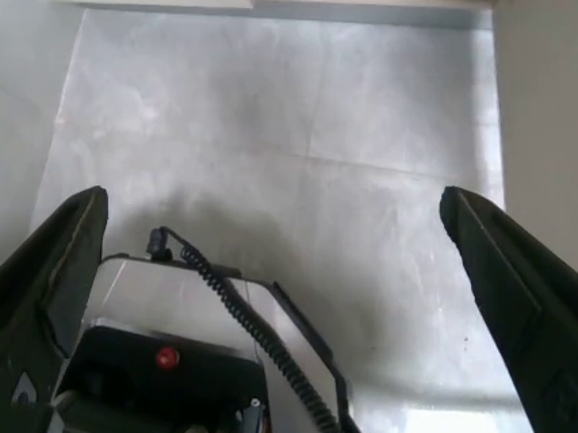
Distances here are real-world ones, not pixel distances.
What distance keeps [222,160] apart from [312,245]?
0.232 m

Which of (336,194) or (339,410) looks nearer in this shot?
(339,410)

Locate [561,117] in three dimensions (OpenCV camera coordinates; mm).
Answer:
(263, -97, 460)

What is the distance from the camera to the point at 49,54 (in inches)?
33.11

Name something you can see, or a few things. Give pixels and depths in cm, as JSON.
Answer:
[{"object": "floor", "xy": [260, 115], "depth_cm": 83.1}]

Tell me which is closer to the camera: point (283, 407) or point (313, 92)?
point (283, 407)

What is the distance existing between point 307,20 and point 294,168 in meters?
0.282

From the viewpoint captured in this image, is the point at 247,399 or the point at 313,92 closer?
the point at 247,399

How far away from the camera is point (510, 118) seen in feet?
1.947

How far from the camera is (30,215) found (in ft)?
2.895

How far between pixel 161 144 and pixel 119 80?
0.559 feet

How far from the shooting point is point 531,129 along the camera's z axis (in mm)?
531

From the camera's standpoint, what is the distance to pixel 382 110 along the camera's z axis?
793 mm

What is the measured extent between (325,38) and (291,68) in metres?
0.081

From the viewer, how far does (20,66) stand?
78.5cm

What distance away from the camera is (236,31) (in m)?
0.853

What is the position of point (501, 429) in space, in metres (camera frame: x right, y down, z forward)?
(0.316, 0.320, 0.708)

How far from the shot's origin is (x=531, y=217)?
0.533m
